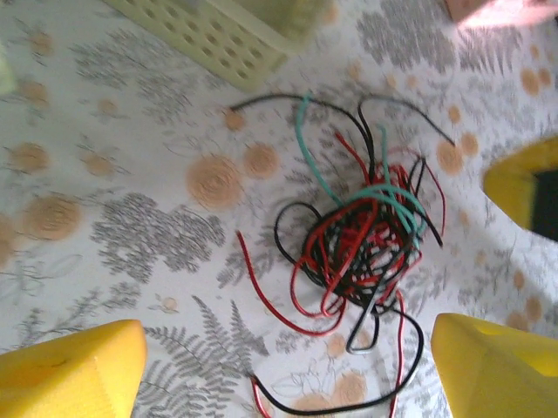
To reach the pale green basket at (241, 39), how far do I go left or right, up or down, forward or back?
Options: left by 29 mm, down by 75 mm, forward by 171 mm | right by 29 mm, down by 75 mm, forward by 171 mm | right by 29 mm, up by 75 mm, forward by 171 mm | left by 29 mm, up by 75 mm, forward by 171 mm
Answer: left by 29 mm, up by 75 mm, forward by 171 mm
